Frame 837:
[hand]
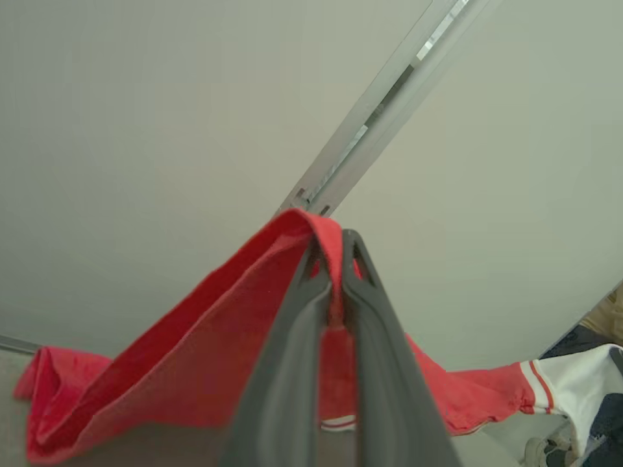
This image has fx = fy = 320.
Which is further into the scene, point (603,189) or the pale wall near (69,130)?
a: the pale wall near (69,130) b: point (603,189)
b
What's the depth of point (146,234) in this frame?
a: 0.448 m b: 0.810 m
a
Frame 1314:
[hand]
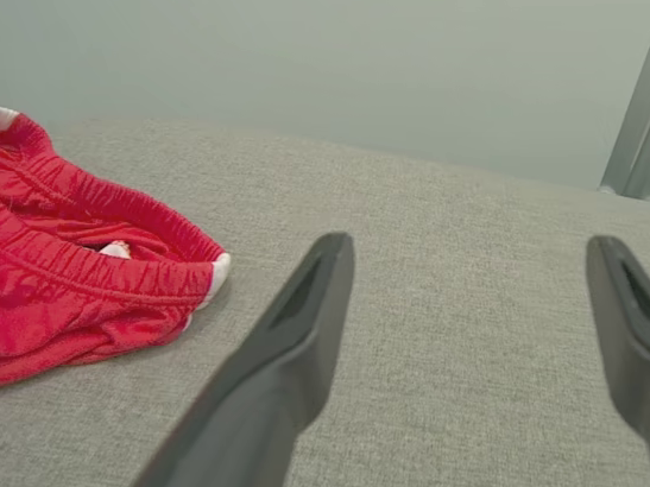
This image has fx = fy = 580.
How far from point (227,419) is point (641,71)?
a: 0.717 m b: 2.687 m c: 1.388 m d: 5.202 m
a
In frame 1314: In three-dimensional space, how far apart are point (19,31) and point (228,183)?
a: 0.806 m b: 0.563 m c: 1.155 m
b
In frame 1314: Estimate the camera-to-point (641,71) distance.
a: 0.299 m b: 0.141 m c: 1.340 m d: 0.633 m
d
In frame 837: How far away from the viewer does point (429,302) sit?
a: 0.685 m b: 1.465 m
a
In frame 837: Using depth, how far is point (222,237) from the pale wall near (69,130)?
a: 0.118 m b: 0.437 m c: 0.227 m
c
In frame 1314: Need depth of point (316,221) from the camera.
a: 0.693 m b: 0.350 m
b
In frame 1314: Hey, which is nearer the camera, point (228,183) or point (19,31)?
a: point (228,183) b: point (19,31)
a
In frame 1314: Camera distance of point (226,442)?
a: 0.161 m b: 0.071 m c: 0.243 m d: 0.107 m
b
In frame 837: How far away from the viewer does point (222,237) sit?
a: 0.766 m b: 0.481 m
b
